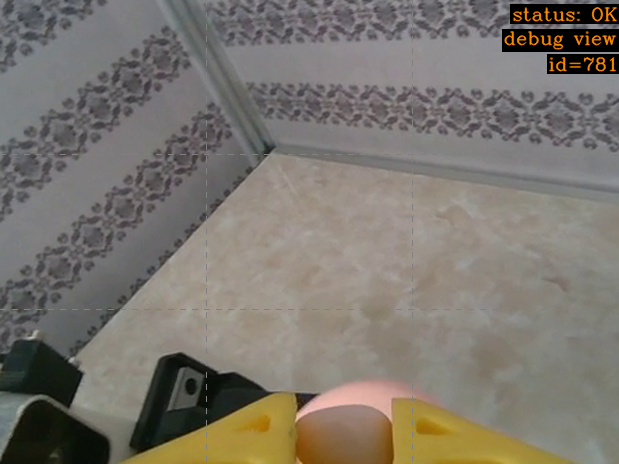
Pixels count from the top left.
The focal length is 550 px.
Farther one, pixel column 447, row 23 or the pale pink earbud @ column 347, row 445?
Pixel column 447, row 23

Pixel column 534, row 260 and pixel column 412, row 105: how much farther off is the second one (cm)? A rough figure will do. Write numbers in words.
Fourteen centimetres

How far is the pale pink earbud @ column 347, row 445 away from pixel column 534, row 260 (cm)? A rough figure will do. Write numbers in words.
Fifty centimetres

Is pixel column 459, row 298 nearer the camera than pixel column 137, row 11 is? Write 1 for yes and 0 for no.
1

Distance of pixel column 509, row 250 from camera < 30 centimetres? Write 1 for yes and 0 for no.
0

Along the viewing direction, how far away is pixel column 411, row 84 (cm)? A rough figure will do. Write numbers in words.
Sixty-six centimetres

